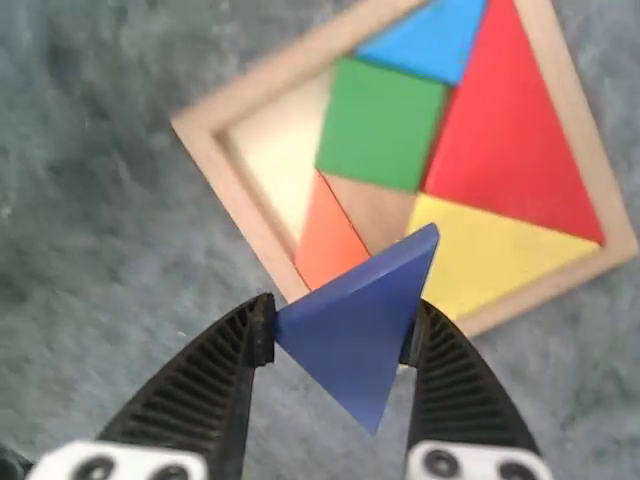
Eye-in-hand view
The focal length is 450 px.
Q: Range to the point at (408, 227)?
a. 34.1 centimetres b. 16.0 centimetres c. 7.5 centimetres
A: b
Q: The wooden tray at (215, 150) — depth?
a. 31.0 centimetres b. 15.6 centimetres
A: b
Q: Work out how far the point at (474, 423) is from the camera's viewpoint.
a. 17.3 centimetres b. 36.3 centimetres c. 4.0 centimetres d. 8.3 centimetres
A: d
Q: How far is the point at (539, 150) away from the wooden tray at (215, 150)?
a. 3.6 centimetres b. 10.9 centimetres c. 7.6 centimetres d. 5.2 centimetres
A: b
Q: So how far away from us is the point at (607, 117) in this picture?
a. 5.6 centimetres b. 15.7 centimetres c. 26.1 centimetres d. 9.4 centimetres
A: b
